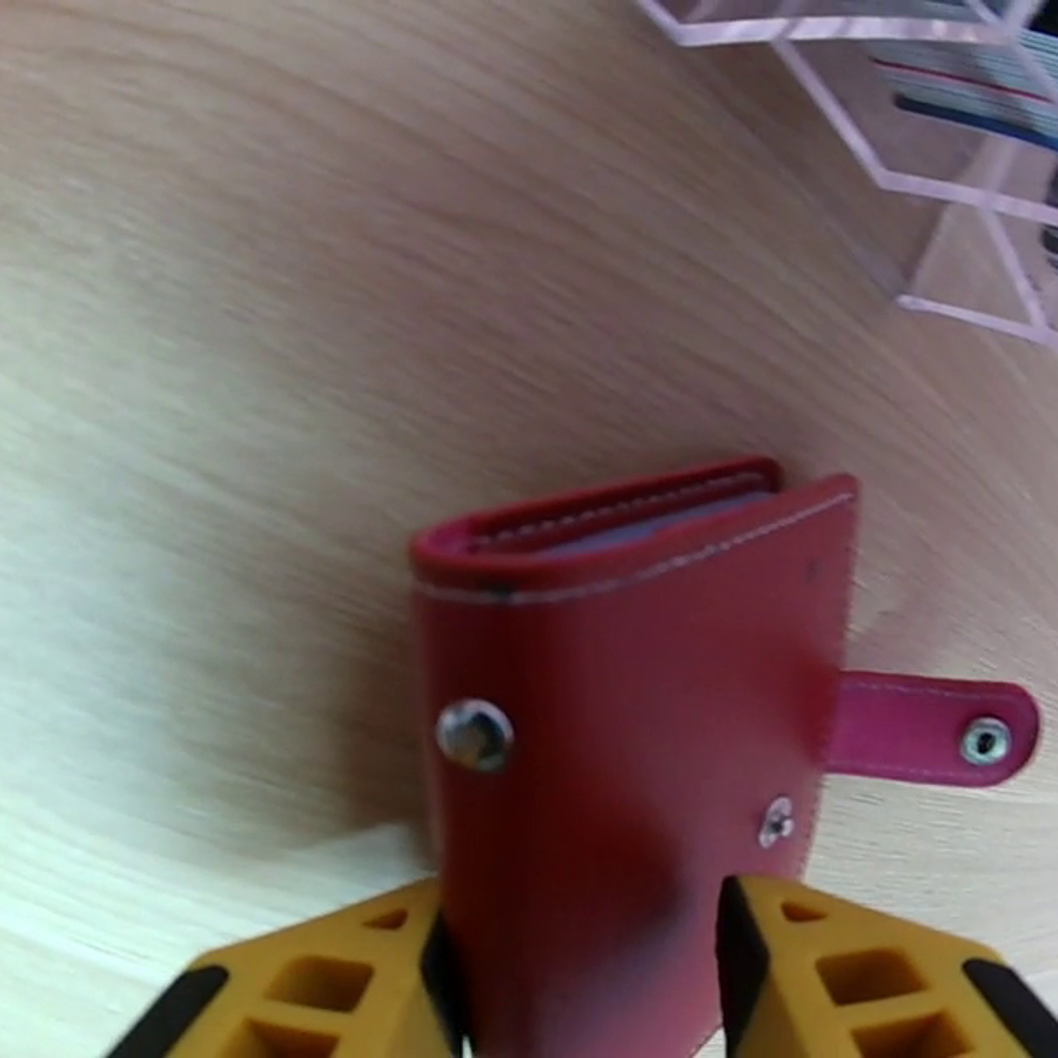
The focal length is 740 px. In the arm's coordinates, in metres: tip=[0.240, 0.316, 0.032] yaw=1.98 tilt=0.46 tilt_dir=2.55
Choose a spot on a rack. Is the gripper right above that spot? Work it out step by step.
Rack: pixel (975, 267)
Going straight down, the gripper lands at: (602, 911)
Gap right in the image: about 0.093 m
Gap up in the image: about 0.095 m
Image right, in the arm's axes = (cos(yaw), sin(yaw)) = (cos(1.98), sin(1.98)) = (-0.398, 0.917)
Image up, in the arm's axes = (-sin(yaw), cos(yaw)) = (-0.917, -0.398)
Move = gap right * image right + gap up * image up = 0.093 * (-0.398, 0.917) + 0.095 * (-0.917, -0.398) = (-0.124, 0.047) m
New position = tip + move = (0.240, 0.316) + (-0.124, 0.047) = (0.116, 0.363) m
Distance to move = sqrt((-0.124)^2 + 0.047^2) = 0.133 m
Lined up (within 0.02 m)? 0.133 >= 0.02, so no
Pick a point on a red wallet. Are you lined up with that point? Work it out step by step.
Red wallet: pixel (641, 707)
Going straight down, the gripper lands at: (602, 911)
Gap right in the image: about -0.001 m
Gap up in the image: about 0.038 m
Image right, in the arm's axes = (cos(yaw), sin(yaw)) = (cos(1.98), sin(1.98)) = (-0.398, 0.917)
Image up, in the arm's axes = (-sin(yaw), cos(yaw)) = (-0.917, -0.398)
Move = gap right * image right + gap up * image up = -0.001 * (-0.398, 0.917) + 0.038 * (-0.917, -0.398) = (-0.034, -0.016) m
New position = tip + move = (0.240, 0.316) + (-0.034, -0.016) = (0.206, 0.300) m
Distance to move = sqrt((-0.034)^2 + (-0.016)^2) = 0.038 m
Lined up (within 0.02 m)? 0.038 >= 0.02, so no
